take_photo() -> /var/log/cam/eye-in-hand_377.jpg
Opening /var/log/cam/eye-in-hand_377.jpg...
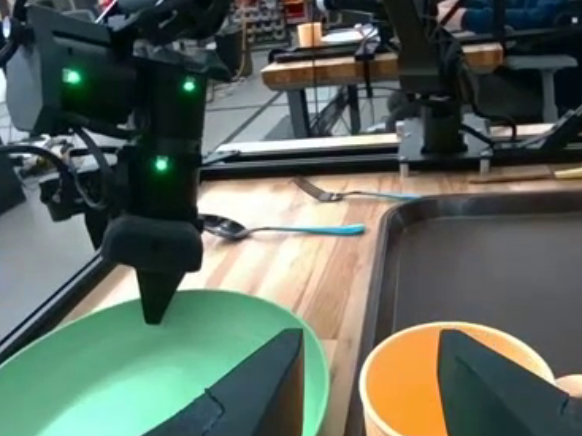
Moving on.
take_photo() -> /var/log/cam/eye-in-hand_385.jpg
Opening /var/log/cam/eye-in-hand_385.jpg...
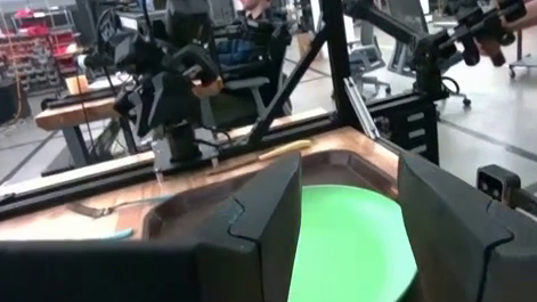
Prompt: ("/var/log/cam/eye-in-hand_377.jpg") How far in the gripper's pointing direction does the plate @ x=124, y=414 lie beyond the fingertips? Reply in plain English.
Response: Close to 21.4cm.

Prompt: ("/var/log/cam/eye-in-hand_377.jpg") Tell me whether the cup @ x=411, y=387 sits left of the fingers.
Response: No

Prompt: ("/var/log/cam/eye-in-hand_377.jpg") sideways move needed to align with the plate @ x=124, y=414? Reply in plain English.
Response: Roughly 16.0cm to the left for the plate @ x=124, y=414.

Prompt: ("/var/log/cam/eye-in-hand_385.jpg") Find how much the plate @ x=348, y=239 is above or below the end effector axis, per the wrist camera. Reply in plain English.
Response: Nudge it 25.1cm down.

